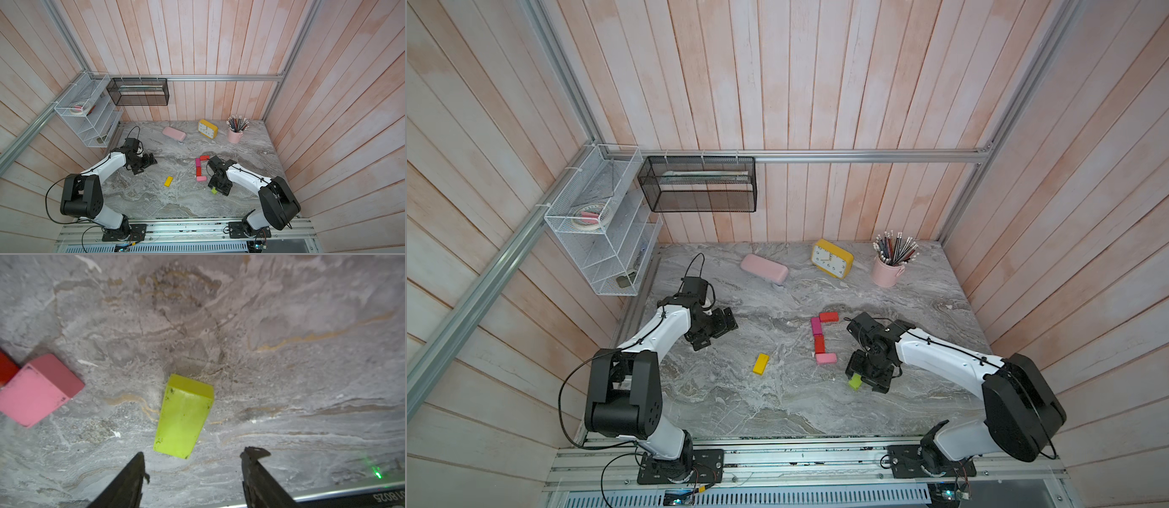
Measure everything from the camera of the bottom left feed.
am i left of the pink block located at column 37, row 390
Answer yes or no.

no

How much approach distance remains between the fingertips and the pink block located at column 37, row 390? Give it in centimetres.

1.4 centimetres

